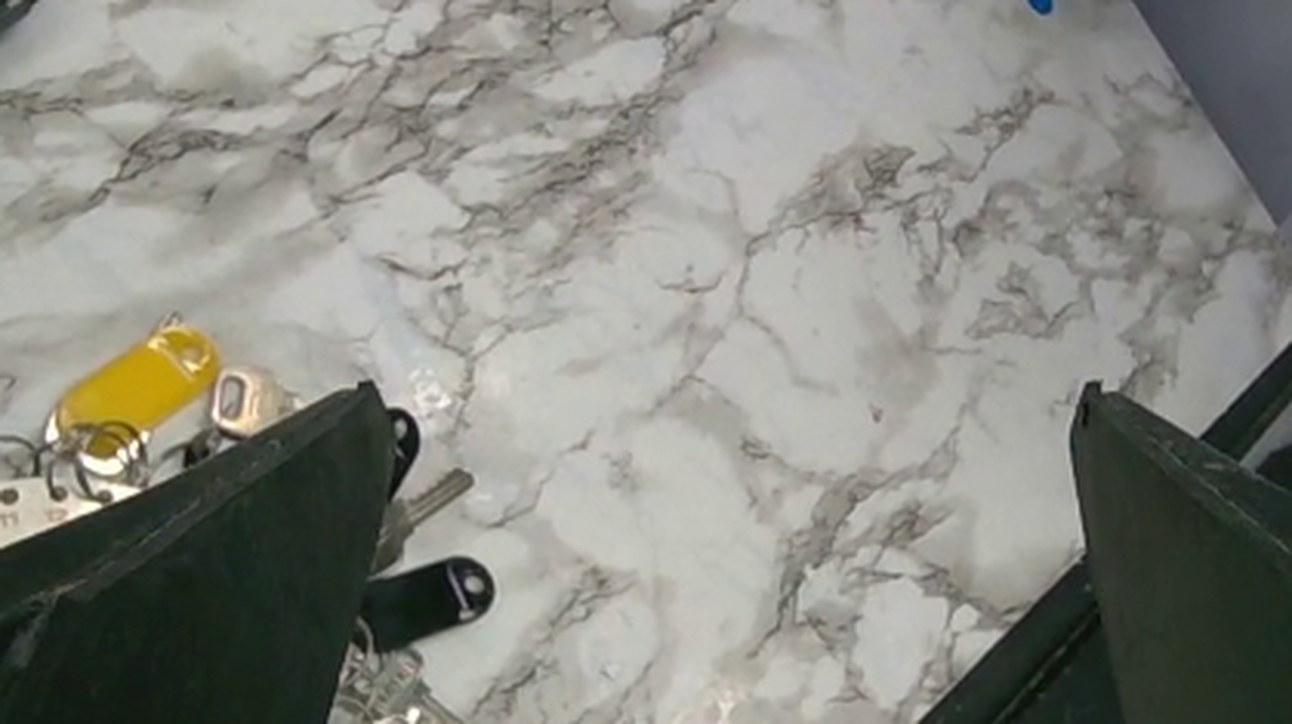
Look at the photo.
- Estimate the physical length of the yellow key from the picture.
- It measures roughly 4.3 cm.
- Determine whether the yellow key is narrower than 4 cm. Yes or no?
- yes
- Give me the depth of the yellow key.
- 35.7 cm, roughly.
